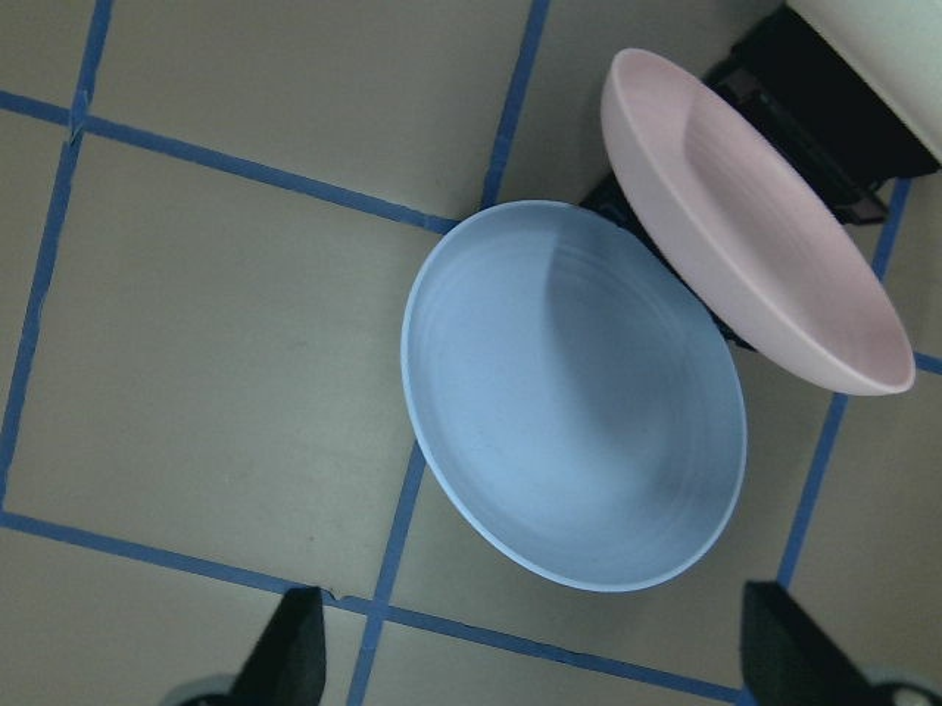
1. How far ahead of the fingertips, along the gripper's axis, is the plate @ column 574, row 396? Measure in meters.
Around 0.223 m
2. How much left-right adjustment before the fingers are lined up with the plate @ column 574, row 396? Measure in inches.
1.6 in to the right
